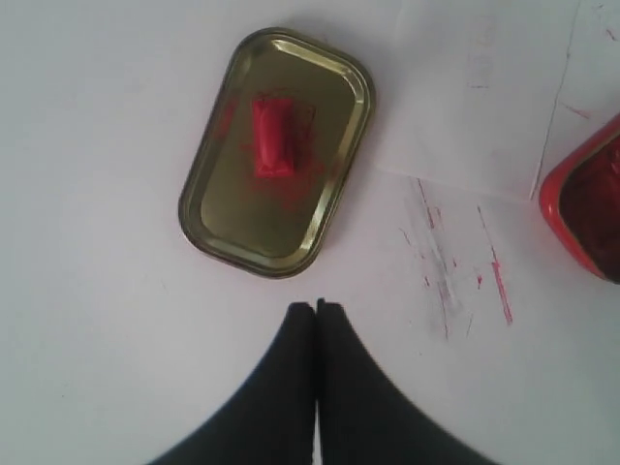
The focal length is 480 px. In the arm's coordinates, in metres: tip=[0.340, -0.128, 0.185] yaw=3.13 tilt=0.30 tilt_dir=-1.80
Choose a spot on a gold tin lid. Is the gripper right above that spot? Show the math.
Gold tin lid: pixel (262, 225)
Going straight down, the gripper lands at: (293, 247)
Offset right in the image ≈ -0.018 m
Offset up in the image ≈ 0.013 m
Image right, in the arm's axes = (cos(yaw), sin(yaw)) = (cos(3.13), sin(3.13)) = (-1.000, 0.012)
Image up, in the arm's axes = (-sin(yaw), cos(yaw)) = (-0.012, -1.000)
Move = offset right × image right + offset up × image up = -0.018 × (-1.000, 0.012) + 0.013 × (-0.012, -1.000) = (0.018, -0.013) m
Target = tip + move = (0.340, -0.128) + (0.018, -0.013) = (0.358, -0.141) m
Distance to move = √(0.018² + (-0.013)²) = 0.022 m
Lined up (within 0.02 m)? 0.022 ≥ 0.02, so no
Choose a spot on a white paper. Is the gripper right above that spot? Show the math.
White paper: pixel (479, 70)
Going straight down, the gripper lands at: (293, 247)
Offset right in the image ≈ 0.110 m
Offset up in the image ≈ 0.104 m
Image right, in the arm's axes = (cos(yaw), sin(yaw)) = (cos(3.13), sin(3.13)) = (-1.000, 0.012)
Image up, in the arm's axes = (-sin(yaw), cos(yaw)) = (-0.012, -1.000)
Move = offset right × image right + offset up × image up = 0.110 × (-1.000, 0.012) + 0.104 × (-0.012, -1.000) = (-0.111, -0.103) m
Target = tip + move = (0.340, -0.128) + (-0.111, -0.103) = (0.229, -0.231) m
Distance to move = √((-0.111)² + (-0.103)²) = 0.151 m
Lined up (within 0.02 m)? 0.151 ≥ 0.02, so no
